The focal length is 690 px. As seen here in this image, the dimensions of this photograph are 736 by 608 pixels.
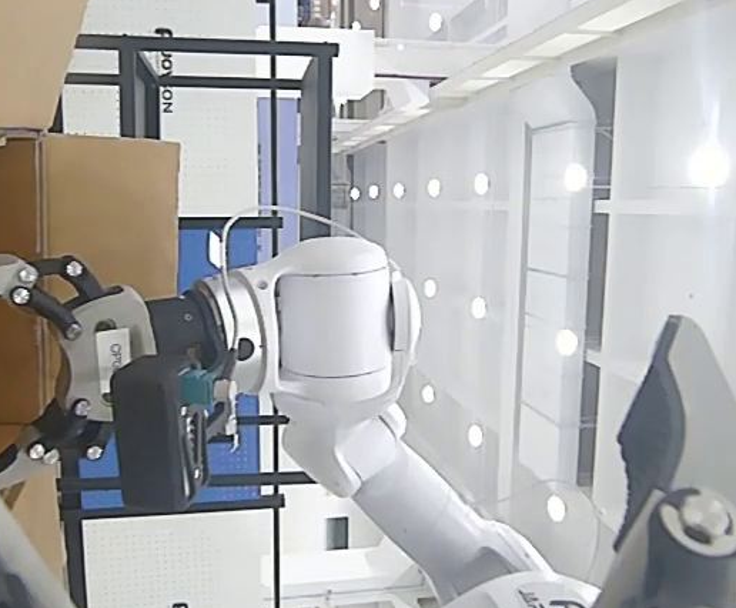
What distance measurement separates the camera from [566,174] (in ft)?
19.960

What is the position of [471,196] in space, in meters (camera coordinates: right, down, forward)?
(1.041, -1.087, 6.964)

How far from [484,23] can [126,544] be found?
218.46 inches

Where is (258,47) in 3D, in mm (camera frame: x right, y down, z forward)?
(-185, -433, 1142)

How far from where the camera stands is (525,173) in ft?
21.153

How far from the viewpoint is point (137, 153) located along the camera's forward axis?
1.715 ft

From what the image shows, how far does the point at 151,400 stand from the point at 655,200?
5595mm

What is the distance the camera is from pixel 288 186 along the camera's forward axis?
3369 mm

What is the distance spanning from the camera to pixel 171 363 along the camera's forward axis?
310mm

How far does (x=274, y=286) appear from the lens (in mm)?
427

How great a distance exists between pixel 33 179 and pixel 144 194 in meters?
0.083

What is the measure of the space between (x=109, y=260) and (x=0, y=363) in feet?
0.370

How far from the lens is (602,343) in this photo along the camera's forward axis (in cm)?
583.6

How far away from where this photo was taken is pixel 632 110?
18.277 ft

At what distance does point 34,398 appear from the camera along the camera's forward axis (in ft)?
1.694

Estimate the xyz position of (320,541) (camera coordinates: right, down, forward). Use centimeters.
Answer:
(-41.7, 206.5, 594.4)

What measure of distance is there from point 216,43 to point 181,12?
218.2 centimetres
